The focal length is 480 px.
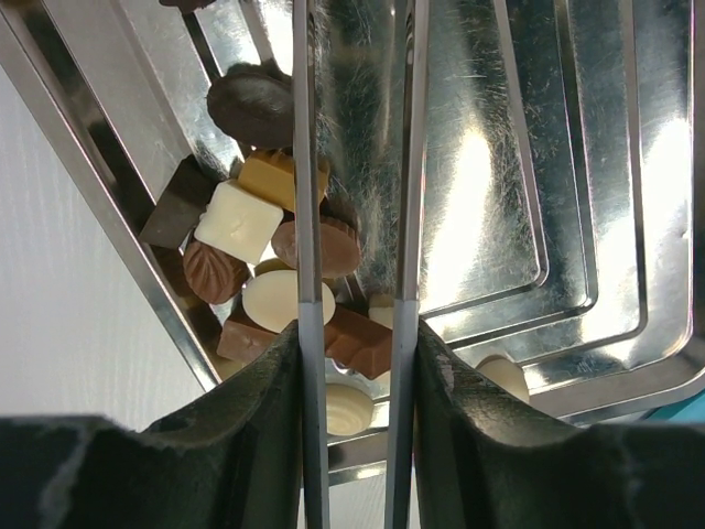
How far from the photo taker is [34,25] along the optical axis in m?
0.168

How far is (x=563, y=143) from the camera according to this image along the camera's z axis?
190 millimetres

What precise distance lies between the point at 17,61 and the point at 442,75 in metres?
0.152

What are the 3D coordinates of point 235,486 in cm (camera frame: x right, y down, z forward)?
(-1.2, 2.4, 5.1)

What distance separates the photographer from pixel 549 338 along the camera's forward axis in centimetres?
23.4

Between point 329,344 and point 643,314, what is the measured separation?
154 millimetres

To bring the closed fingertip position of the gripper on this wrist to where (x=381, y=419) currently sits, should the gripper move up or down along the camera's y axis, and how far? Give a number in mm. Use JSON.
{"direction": "down", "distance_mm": 65}

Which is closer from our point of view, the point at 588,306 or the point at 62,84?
the point at 62,84

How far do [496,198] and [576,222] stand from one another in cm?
3.8

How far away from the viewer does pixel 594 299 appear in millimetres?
224

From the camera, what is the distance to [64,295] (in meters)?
0.225

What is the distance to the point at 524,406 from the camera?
0.080 metres

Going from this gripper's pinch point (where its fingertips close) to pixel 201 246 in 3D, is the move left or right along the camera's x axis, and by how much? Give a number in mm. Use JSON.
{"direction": "left", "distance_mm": 64}

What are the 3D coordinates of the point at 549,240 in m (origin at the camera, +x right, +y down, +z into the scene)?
(0.088, -0.011, 0.210)

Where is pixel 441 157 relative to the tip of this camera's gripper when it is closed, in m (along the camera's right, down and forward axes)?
(0.034, -0.063, 0.044)

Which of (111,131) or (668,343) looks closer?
(111,131)

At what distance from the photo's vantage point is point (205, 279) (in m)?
0.202

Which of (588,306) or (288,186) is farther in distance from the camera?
(588,306)

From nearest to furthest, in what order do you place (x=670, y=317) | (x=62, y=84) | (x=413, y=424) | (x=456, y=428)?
(x=456, y=428) < (x=413, y=424) < (x=62, y=84) < (x=670, y=317)

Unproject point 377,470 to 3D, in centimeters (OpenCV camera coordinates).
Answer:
(1.4, 11.5, 26.4)

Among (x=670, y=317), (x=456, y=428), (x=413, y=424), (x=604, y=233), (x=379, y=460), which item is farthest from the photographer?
(x=379, y=460)

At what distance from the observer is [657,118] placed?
185mm

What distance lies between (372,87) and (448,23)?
0.115 feet

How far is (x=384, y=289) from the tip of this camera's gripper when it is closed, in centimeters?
7.3

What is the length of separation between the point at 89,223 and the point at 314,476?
0.517 ft

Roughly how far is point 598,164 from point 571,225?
0.028m

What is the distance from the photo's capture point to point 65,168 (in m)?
0.187
